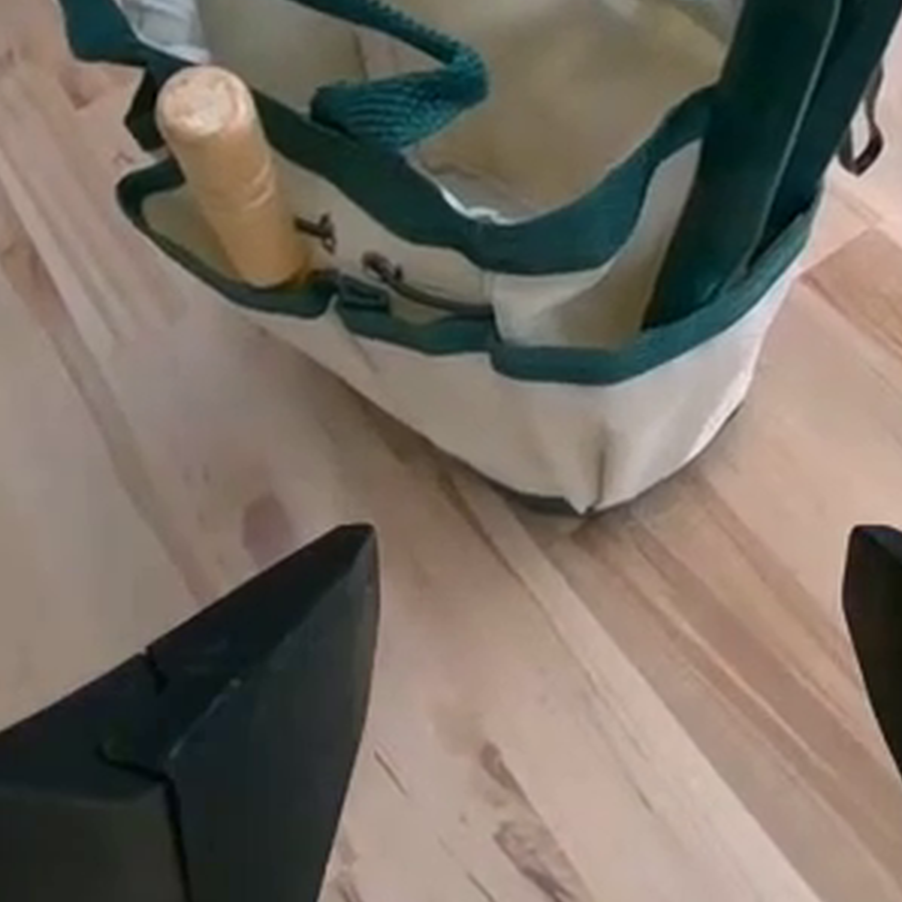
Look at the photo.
- true width of the wooden handle: 0.7 in
- the wooden handle camera range: 7.5 in
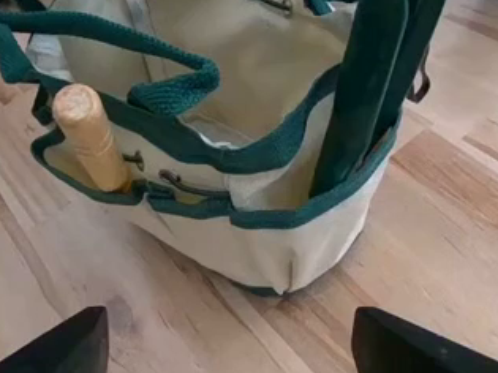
- the wooden handle camera range: 7.9 in
